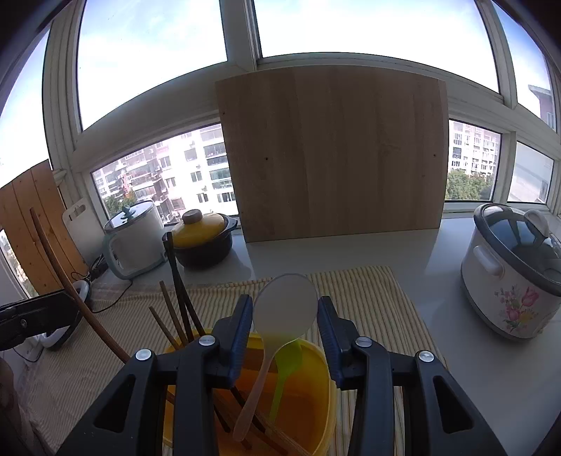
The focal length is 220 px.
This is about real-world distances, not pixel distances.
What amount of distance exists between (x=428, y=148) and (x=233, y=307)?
56.5cm

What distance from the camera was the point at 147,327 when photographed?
34.5cm

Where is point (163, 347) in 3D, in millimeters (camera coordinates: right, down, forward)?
(-209, 182, 306)

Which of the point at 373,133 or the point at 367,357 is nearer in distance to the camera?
the point at 367,357

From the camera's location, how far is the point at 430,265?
395 mm

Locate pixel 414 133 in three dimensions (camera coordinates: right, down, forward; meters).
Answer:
(0.311, -0.258, 0.387)

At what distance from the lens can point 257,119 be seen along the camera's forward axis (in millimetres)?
407

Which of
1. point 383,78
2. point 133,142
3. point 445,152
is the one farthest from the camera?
point 133,142

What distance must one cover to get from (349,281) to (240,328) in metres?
0.33

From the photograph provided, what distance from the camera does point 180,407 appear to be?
0.147 feet

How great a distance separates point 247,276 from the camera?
45.4 cm

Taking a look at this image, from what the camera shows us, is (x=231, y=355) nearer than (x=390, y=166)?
Yes

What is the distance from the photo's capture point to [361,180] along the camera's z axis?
46.2cm

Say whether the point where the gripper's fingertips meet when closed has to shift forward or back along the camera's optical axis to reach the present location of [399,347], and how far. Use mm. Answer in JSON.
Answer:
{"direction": "forward", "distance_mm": 131}

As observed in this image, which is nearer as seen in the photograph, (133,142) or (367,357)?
(367,357)

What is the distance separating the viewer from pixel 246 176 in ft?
1.56

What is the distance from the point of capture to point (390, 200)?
1.573 feet

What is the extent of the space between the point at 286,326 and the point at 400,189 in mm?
482

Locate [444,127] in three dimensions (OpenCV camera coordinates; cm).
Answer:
(40.2, -28.8, 36.4)

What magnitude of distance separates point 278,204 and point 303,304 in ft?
1.32

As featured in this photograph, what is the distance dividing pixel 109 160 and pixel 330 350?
31.10 inches

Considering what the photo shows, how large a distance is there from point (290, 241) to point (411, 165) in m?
0.36

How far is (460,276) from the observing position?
31.7 centimetres

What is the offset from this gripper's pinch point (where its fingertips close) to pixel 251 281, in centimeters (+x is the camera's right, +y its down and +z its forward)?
(-6.2, 3.9, 29.1)

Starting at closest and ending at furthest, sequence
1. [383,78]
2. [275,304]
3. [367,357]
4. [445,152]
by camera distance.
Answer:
[367,357]
[275,304]
[383,78]
[445,152]

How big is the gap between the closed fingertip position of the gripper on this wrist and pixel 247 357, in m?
0.10

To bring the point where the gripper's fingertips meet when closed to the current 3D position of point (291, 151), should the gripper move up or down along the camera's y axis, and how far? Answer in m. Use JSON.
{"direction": "up", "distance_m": 0.237}
